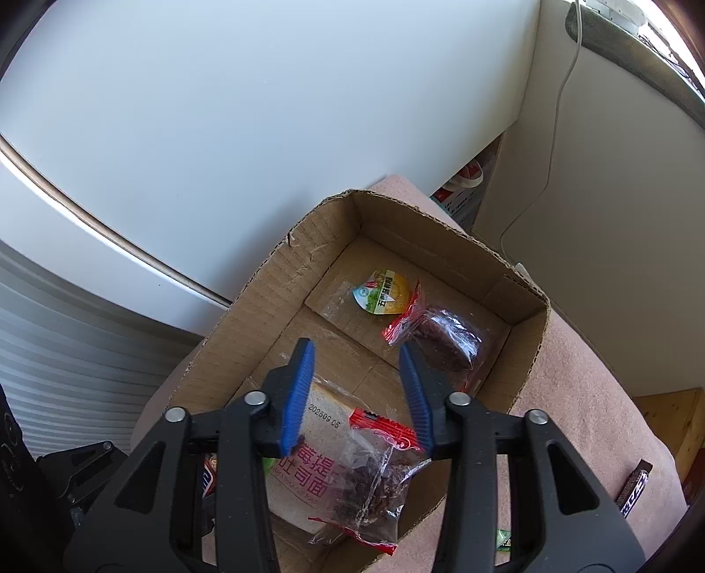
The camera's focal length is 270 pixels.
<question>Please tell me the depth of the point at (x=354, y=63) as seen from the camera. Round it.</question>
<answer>~0.15 metres</answer>
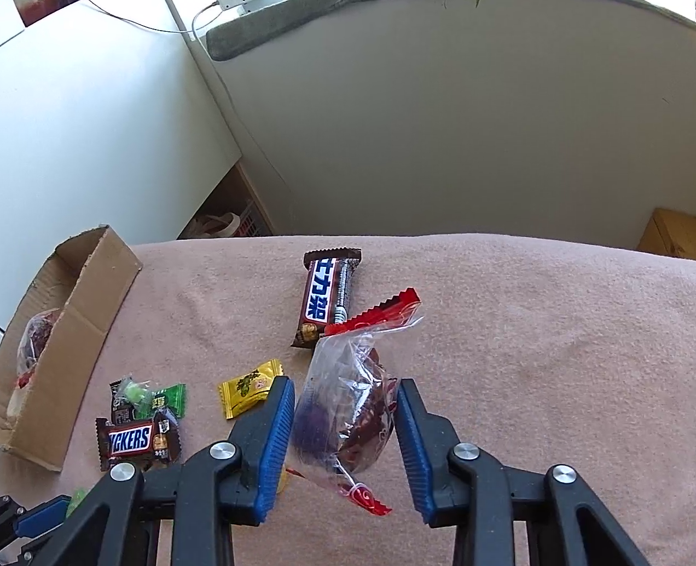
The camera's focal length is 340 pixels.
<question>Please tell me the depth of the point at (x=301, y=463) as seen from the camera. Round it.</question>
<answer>~0.10 metres</answer>
